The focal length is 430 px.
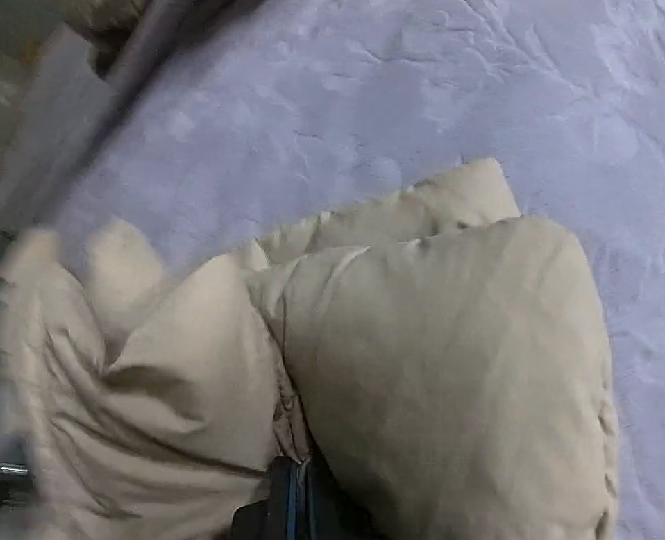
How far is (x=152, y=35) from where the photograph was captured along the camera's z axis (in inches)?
13.57

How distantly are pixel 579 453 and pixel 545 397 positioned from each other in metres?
0.01

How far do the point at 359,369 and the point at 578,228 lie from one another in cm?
9.0

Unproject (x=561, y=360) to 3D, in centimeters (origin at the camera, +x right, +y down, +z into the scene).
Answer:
(4.6, 1.6, 7.5)

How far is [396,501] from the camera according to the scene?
79mm

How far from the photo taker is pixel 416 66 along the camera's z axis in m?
0.20

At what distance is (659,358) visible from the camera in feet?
0.31

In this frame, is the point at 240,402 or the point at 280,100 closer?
the point at 240,402

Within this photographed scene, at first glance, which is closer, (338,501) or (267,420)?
(338,501)

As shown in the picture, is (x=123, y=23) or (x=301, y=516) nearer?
(x=301, y=516)

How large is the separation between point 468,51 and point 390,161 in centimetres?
7.1

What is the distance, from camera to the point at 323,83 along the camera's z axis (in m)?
0.25

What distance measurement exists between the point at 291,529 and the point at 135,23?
431mm

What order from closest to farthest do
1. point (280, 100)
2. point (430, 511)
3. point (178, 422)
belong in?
point (430, 511) < point (178, 422) < point (280, 100)

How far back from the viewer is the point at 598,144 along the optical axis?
0.416ft

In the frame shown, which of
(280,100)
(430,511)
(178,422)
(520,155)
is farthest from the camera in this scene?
(280,100)

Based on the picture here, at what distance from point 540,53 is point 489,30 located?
3.5 cm

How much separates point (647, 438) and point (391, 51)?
218 mm

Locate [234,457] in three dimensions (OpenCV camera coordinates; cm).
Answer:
(-2.5, 4.9, 10.1)

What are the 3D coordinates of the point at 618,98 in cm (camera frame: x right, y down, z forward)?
(10.6, -7.1, 12.5)

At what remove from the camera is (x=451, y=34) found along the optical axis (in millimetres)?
190

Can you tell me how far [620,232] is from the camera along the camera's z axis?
11.4 centimetres

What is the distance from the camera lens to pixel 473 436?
0.07 metres
